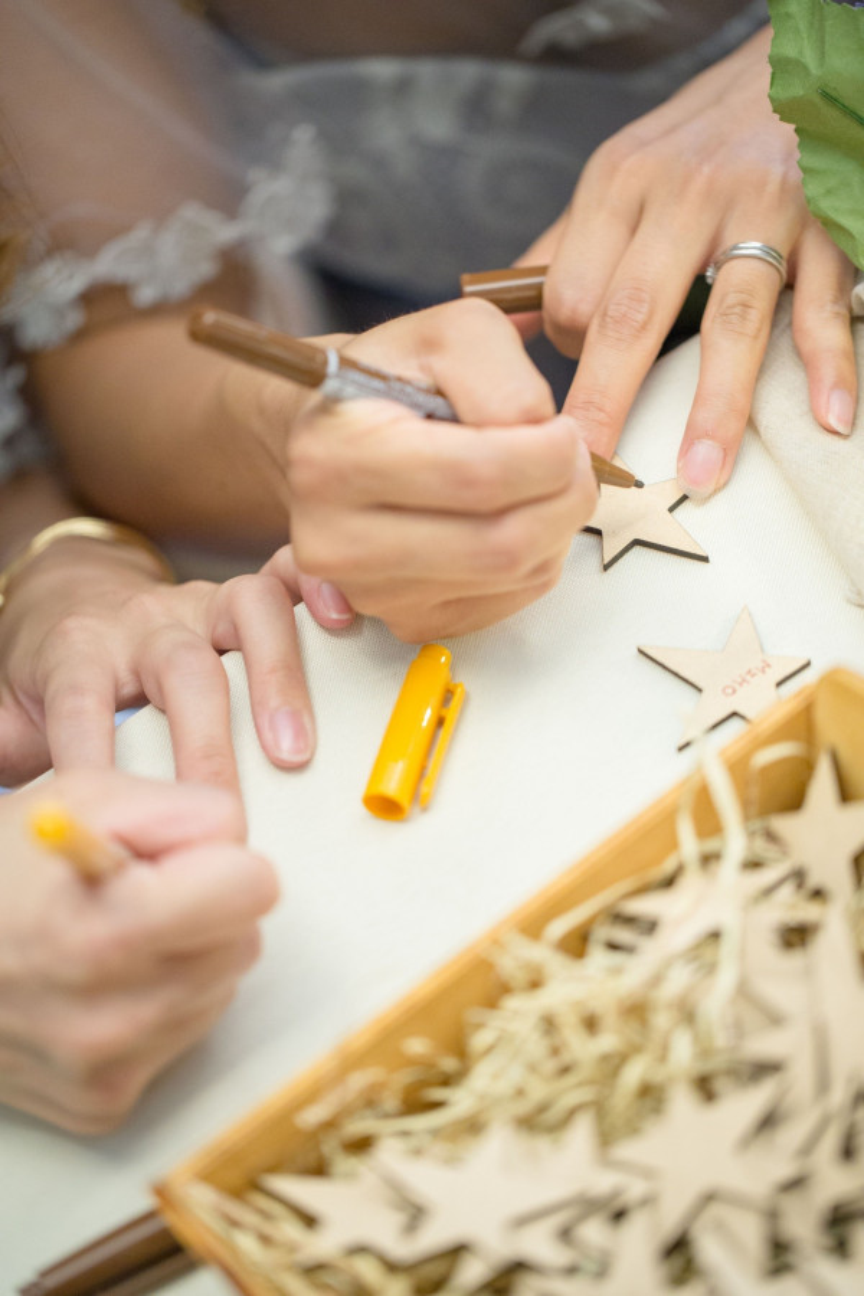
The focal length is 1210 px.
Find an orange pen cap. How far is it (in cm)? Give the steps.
Location: (415, 736)
Endpoints: (386, 818), (445, 648)
Apparent span = √((445 - 386)² + (818 - 648)²) = 180 px
Real span ≈ 4.5 cm
Distance = focal length × real span / apparent span = 1210 × 4.5 / 180 = 30.2 cm
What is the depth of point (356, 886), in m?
0.29
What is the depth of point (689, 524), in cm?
34.0
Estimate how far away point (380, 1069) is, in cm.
22.9
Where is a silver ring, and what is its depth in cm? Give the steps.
Location: (749, 251)
Endpoints: (712, 261), (785, 258)
Apparent span = √((785 - 712)² + (261 - 258)²) = 73 px
Real span ≈ 2.2 cm
Distance = focal length × real span / apparent span = 1210 × 2.2 / 73 = 36.5 cm
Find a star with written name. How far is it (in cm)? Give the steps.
Location: (727, 677)
Endpoints: (673, 674), (808, 660)
Apparent span = √((808 - 673)² + (674 - 660)²) = 136 px
Real span ≈ 3.4 cm
Distance = focal length × real span / apparent span = 1210 × 3.4 / 136 = 30.2 cm
